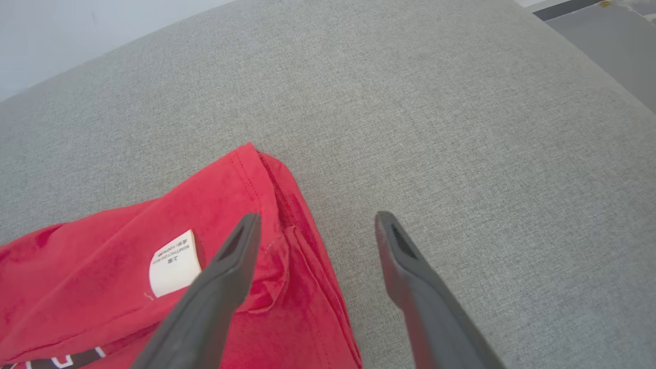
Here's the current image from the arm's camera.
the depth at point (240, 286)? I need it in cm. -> The depth of point (240, 286) is 8.4 centimetres.
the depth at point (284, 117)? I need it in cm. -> The depth of point (284, 117) is 23.2 centimetres.
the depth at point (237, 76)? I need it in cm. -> The depth of point (237, 76) is 26.9 centimetres.
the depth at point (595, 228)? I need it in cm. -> The depth of point (595, 228) is 16.7 centimetres.
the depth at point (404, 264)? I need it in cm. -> The depth of point (404, 264) is 8.3 centimetres.
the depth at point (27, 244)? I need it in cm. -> The depth of point (27, 244) is 18.0 centimetres.
